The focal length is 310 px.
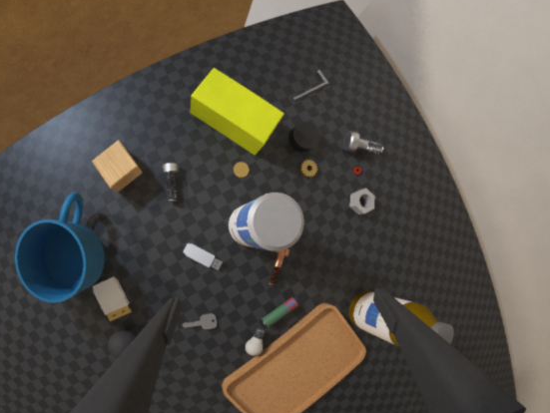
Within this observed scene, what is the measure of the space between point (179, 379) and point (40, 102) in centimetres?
71.7

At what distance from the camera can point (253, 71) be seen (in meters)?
0.426

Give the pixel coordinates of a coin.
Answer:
(241, 170)

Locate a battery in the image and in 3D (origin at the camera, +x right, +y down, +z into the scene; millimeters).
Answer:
(279, 312), at (8, 139, 392)

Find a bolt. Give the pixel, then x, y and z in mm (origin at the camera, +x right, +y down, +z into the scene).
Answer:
[278, 264], at (5, 75, 397)

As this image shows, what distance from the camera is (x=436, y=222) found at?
1.627 feet

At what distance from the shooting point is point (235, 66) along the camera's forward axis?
1.375ft

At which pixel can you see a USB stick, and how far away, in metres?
[202,256], 0.376 metres

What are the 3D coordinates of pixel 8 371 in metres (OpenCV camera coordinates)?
(-0.377, 0.248, 0.287)

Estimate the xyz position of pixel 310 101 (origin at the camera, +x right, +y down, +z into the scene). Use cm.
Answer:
(5.5, -15.7, 44.7)

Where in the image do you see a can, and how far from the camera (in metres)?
[268,222], 0.274 metres

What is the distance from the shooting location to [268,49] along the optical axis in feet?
1.431

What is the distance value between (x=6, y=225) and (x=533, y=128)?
2.849 feet

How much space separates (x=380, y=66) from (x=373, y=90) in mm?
58

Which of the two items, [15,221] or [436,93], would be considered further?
[436,93]

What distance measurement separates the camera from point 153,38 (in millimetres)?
671

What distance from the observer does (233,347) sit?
1.263ft

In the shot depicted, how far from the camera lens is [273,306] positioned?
405 mm

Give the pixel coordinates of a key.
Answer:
(204, 321)

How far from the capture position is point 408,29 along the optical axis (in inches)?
21.73

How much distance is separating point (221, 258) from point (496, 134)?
572 mm

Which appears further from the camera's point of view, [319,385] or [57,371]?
[319,385]

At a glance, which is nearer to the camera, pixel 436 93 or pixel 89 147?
pixel 89 147
